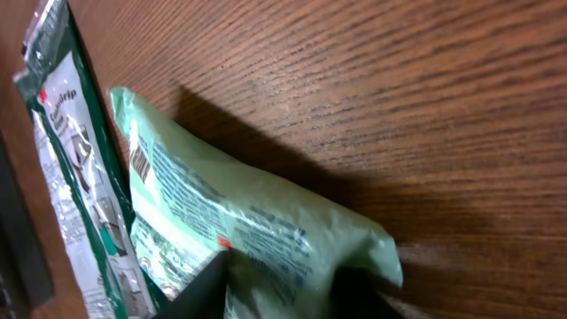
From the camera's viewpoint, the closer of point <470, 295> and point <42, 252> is point <470, 295>.
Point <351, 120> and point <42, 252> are 49.8 centimeters apart.
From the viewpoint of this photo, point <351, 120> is 8.5 centimeters away.
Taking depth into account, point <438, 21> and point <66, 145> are 23.6 centimeters apart.
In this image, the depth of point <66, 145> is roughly 20.3 centimeters.
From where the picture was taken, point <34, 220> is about 38.9 centimeters away.
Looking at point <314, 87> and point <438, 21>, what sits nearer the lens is point <438, 21>.
